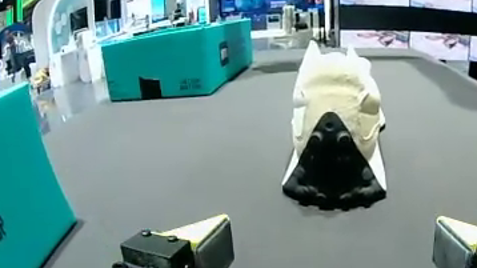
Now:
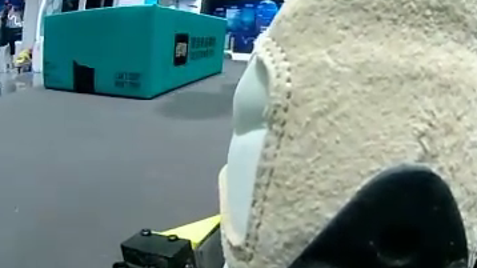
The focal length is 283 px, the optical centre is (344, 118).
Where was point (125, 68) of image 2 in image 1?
[187, 76]
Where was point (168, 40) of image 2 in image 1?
[215, 50]
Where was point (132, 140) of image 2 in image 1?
[217, 124]
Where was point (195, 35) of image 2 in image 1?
[231, 39]
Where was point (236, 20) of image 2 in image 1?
[246, 0]
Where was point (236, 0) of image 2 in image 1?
out of view
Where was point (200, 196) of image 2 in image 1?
[274, 145]
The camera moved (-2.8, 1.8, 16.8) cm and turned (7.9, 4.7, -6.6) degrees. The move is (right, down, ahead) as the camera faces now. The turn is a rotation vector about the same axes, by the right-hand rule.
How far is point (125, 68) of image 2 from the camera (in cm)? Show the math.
Same point in image 1: (187, 76)
Lens distortion: too large to triangulate
Depth by eye: about 32.5 cm
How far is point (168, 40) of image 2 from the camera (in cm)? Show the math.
Same point in image 1: (215, 50)
Lens distortion: too large to triangulate
Depth by eye: about 37.9 cm
